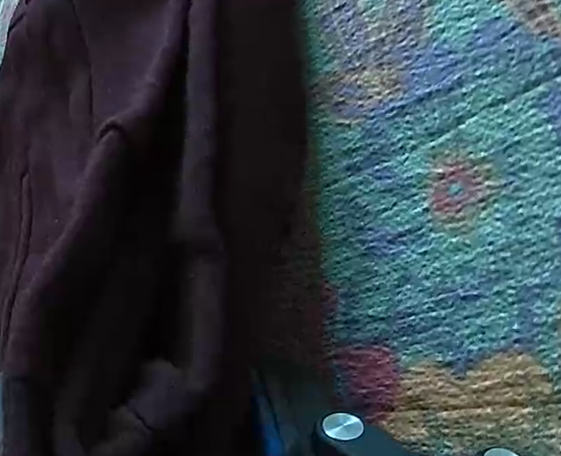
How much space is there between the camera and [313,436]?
0.086m

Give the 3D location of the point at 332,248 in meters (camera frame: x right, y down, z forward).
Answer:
(0.012, 0.005, 0.121)

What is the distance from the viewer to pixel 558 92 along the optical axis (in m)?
0.085

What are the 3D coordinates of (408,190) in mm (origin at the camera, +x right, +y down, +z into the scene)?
(26, -7, 107)

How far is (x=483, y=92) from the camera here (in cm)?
9.6

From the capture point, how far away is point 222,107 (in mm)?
106

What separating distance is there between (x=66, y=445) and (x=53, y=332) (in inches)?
0.81

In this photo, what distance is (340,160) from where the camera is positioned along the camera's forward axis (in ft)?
0.396

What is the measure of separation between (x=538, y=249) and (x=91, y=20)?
0.375 feet

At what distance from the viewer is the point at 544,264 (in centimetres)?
8.6

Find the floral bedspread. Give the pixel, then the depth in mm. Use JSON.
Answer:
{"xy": [550, 65], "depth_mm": 86}

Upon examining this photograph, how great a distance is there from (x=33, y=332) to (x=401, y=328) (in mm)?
70

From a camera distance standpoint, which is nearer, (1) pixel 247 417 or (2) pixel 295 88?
(1) pixel 247 417

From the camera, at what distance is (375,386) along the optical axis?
0.109 meters

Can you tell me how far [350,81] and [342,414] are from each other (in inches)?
2.81

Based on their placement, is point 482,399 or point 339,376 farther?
point 339,376

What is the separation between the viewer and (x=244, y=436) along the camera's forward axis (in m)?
0.098
